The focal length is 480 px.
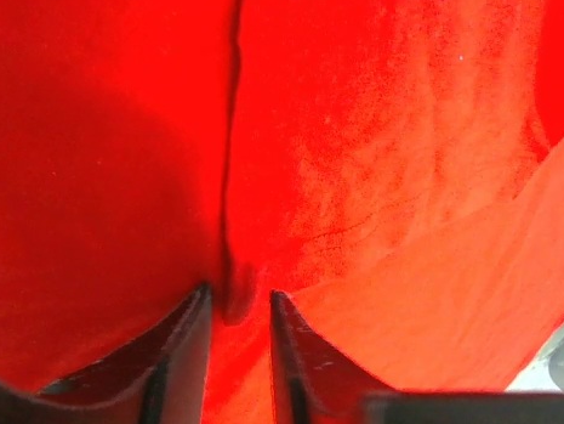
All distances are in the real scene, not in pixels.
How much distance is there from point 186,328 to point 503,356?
39.9cm

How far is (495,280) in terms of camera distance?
298mm

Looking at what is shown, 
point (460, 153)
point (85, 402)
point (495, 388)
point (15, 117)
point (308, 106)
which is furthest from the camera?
point (495, 388)

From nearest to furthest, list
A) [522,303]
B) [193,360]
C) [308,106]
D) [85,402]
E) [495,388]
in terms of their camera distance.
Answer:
1. [85,402]
2. [193,360]
3. [308,106]
4. [522,303]
5. [495,388]

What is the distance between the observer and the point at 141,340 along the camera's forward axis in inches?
3.78

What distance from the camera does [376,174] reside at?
162 mm

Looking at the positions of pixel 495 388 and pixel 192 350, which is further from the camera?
pixel 495 388

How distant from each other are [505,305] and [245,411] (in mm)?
228

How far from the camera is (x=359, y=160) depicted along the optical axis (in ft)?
0.506

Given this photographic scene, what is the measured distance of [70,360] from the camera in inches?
4.93

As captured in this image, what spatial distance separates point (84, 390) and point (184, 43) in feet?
0.234

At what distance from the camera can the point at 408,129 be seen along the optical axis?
161mm

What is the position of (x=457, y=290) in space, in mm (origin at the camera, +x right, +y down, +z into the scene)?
(99, 45, 271)

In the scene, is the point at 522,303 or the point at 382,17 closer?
the point at 382,17

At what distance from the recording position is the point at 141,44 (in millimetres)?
96

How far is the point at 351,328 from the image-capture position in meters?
0.219

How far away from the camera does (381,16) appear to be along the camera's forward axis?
129 millimetres

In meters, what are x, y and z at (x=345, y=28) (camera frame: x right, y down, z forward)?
(0.016, -0.047, 0.125)

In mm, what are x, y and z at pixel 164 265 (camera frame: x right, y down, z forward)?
(-33, 15, 130)

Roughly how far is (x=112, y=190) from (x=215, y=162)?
0.028 m

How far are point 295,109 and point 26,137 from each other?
6.7 centimetres

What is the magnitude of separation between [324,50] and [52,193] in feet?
0.247
